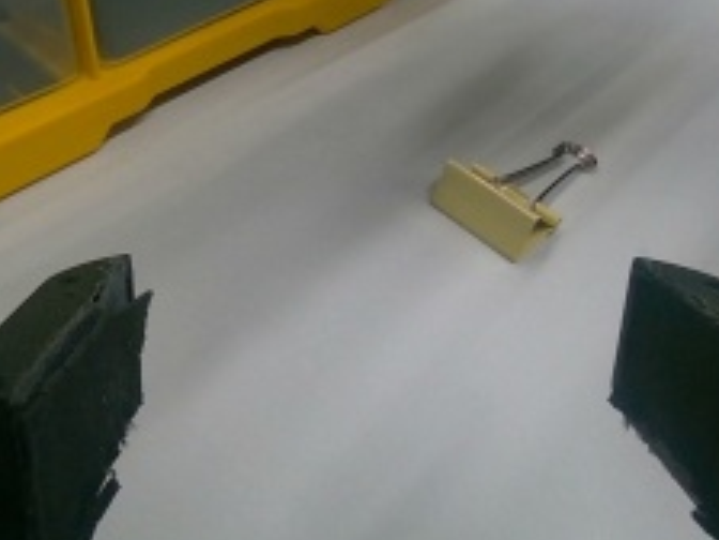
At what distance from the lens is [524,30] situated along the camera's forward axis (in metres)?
0.386

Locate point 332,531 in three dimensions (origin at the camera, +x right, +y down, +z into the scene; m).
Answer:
(-0.008, 0.070, 0.187)

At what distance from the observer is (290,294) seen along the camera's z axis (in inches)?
9.52

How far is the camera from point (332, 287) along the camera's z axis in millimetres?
245

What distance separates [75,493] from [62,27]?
228mm

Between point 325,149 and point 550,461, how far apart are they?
0.156 meters

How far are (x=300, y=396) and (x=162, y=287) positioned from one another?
6.4cm

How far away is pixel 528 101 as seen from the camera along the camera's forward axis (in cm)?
33.9

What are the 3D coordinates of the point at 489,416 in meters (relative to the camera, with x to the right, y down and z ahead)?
(0.040, 0.045, 0.218)

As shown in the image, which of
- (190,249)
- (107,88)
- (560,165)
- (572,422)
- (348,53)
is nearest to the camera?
(572,422)

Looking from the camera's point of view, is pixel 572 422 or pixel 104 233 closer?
pixel 572 422

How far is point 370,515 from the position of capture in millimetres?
192

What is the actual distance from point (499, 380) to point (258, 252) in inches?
3.76

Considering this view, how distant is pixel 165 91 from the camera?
1.030 ft

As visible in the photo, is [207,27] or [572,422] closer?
[572,422]

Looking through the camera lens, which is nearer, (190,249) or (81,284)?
(81,284)

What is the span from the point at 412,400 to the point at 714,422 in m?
0.142

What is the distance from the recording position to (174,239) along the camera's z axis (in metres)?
0.253

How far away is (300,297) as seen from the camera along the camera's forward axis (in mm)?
241

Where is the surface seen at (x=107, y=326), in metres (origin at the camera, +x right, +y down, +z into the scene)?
(-0.030, 0.007, 0.080)

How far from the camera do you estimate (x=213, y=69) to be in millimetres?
330

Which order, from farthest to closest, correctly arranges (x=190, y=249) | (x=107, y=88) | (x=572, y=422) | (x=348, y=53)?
(x=348, y=53)
(x=107, y=88)
(x=190, y=249)
(x=572, y=422)

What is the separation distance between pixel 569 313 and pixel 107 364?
0.198m
